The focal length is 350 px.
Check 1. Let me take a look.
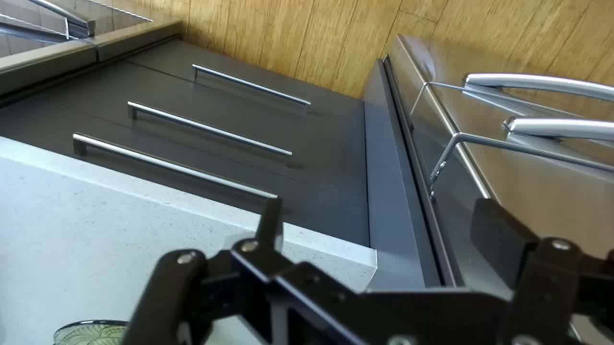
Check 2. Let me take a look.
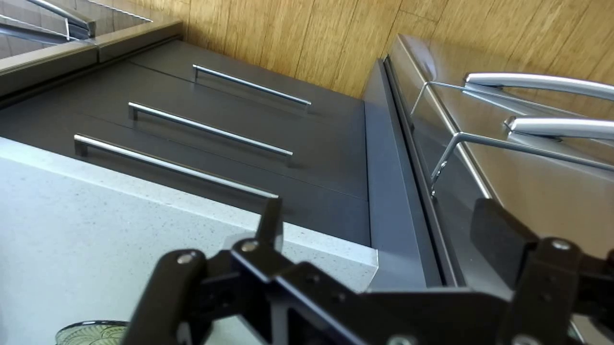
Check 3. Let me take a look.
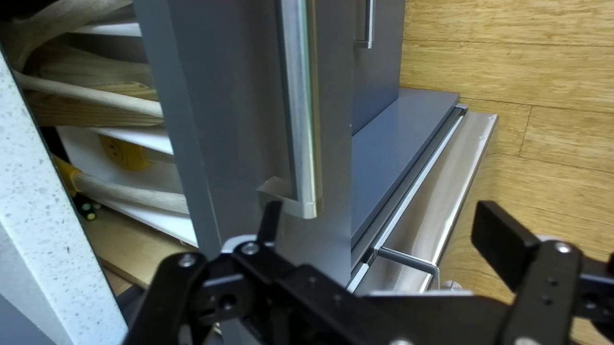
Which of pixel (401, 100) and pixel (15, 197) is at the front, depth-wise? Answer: pixel (15, 197)
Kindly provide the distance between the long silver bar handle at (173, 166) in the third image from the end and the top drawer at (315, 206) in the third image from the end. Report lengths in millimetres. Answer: 249
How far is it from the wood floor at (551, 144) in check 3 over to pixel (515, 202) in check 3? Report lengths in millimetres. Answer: 185
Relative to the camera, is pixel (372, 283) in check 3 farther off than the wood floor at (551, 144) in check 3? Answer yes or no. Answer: No.
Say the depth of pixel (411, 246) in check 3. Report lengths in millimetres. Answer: 457
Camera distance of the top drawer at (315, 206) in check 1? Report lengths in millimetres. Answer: 626
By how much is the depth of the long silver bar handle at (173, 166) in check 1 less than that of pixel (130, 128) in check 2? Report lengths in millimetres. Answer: 101
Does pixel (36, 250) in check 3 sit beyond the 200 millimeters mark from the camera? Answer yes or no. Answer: Yes.
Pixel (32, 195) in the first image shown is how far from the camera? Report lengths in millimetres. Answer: 524
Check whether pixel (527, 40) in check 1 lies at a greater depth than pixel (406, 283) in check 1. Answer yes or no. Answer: Yes.
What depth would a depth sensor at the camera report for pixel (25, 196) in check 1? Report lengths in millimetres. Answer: 525
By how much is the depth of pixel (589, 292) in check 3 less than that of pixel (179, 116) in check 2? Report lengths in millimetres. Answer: 601
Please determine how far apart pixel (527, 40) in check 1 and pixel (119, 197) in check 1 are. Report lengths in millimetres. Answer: 1278
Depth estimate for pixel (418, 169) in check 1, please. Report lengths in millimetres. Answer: 539
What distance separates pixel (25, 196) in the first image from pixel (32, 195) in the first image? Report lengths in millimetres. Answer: 13
